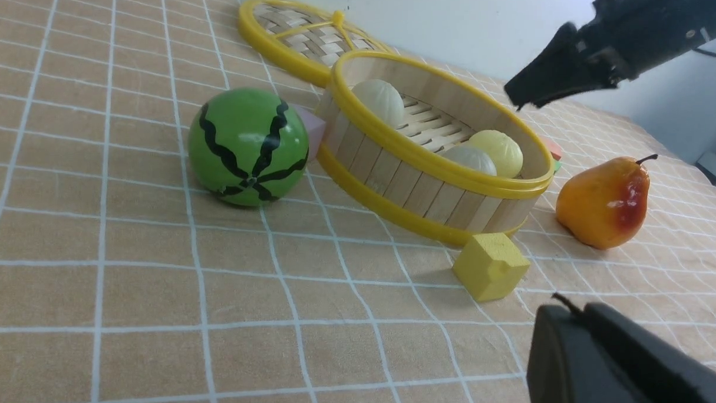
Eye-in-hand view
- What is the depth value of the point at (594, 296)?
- 44.9 cm
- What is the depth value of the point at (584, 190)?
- 50.7 cm
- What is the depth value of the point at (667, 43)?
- 38.1 cm
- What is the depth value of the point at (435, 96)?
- 57.7 cm
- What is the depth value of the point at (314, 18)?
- 66.5 cm
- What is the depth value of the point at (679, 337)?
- 45.2 cm
